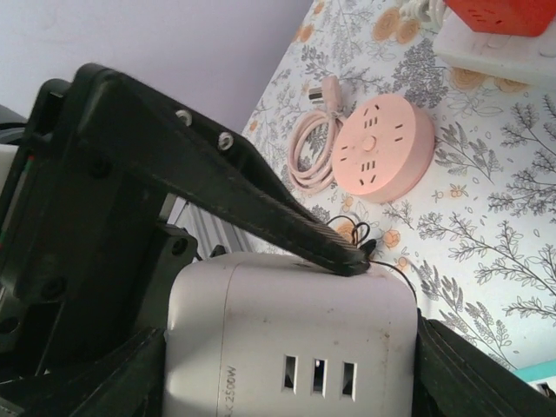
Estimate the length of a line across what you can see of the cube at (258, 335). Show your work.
Physical size ≈ 5.6 cm
Edges: (167, 335), (415, 335)
Apparent size = 415 − 167 = 248 px
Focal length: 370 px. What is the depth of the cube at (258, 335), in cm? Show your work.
Distance = focal length × physical size / apparent size = 370 × 5.6 / 248 = 8.4 cm
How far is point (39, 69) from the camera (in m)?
0.55
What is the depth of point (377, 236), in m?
0.35
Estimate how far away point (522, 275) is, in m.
0.24
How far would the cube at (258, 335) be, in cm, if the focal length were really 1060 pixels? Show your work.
Distance = focal length × physical size / apparent size = 1060 × 5.6 / 248 = 23.9 cm
